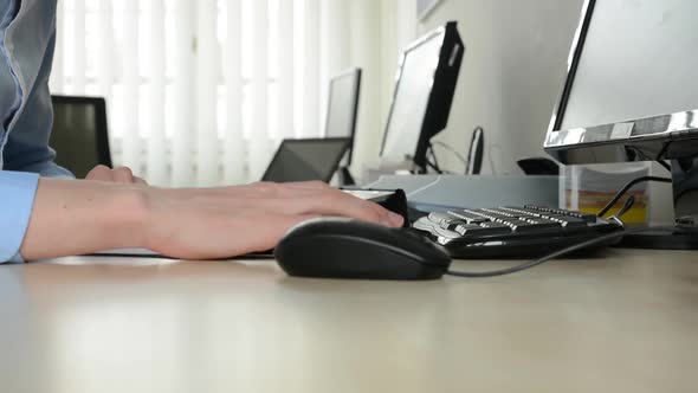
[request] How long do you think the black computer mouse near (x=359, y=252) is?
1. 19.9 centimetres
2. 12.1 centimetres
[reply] 2
